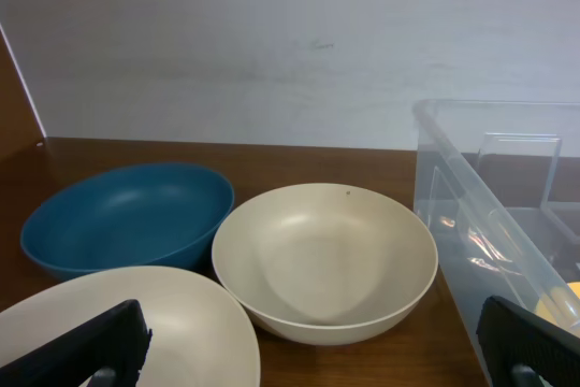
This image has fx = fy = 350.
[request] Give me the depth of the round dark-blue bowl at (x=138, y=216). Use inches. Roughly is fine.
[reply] 17 in
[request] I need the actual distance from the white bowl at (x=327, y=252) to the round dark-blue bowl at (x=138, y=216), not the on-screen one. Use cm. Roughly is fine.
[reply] 24 cm
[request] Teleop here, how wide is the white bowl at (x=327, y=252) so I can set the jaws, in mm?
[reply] 188 mm
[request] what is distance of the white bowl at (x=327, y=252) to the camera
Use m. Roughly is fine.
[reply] 0.38 m
